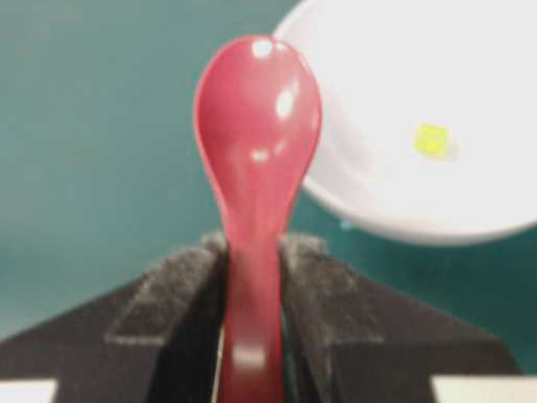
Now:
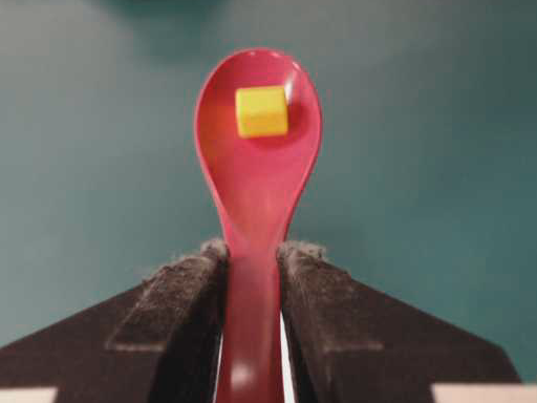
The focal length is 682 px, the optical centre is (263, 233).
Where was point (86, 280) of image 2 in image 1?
[245, 30]
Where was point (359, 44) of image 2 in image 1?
out of view
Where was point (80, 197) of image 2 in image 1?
out of view
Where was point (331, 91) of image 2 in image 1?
out of view
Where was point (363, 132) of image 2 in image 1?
out of view
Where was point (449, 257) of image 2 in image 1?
out of view
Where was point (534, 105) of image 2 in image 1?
out of view
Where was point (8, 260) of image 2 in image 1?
[162, 8]
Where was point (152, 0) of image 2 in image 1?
out of view
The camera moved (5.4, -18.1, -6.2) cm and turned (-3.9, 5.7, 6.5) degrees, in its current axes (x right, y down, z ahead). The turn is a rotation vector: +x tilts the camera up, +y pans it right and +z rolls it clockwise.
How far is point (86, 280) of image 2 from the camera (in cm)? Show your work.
Match in image 1: (245, 30)
Lens distortion: small
Without the rotation = (245, 30) rotated by (3.9, -5.7, -6.5) degrees = (149, -16)
Shift in y = -16 - 280 = -296 px
Pixels from centre = -16 - 233 = -249 px
Depth = (focal length * move down - pixels from centre * move ahead) / shift = (682 * (-18.1) - (-249) * (-6.2)) / (-296) = (-12344.2 - 1543.8) / (-296) = -13888 / (-296) = 46.9 cm
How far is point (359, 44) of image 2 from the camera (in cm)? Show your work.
Match in image 1: out of view, so can't triangulate
Estimated depth: about 55.7 cm
